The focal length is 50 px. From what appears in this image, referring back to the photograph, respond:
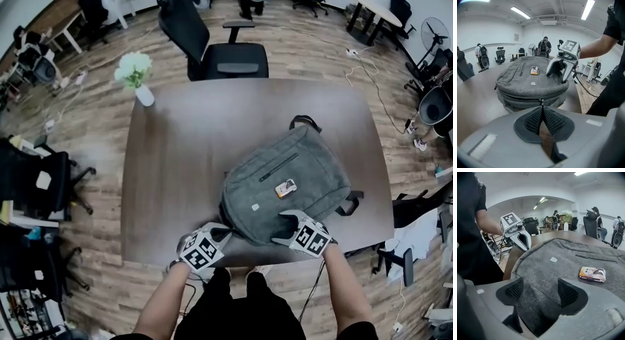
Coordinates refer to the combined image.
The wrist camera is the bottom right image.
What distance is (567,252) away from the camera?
24.5cm

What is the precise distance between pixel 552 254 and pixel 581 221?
3.683m

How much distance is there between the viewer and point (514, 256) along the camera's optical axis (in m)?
0.285

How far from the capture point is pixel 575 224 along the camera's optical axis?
233.1cm

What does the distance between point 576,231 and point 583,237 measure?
127.45 inches

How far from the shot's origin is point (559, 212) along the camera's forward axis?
3.182m

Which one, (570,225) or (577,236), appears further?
(570,225)

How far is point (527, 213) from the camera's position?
14.495 ft

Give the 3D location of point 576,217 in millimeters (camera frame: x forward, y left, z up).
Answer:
(2193, -2252, 2365)

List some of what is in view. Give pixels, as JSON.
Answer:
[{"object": "grey fabric", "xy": [543, 280]}, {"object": "card", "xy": [593, 274]}]

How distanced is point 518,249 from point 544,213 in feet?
20.880

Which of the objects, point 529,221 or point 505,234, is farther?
point 529,221

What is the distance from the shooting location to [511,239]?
0.586 ft

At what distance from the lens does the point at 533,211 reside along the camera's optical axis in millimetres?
4336

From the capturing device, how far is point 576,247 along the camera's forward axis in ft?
0.856

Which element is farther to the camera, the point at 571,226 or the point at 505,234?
the point at 571,226

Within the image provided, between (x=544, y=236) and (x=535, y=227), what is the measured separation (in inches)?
55.57

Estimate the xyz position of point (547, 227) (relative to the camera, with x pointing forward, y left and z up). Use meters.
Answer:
(4.957, -0.711, 3.064)
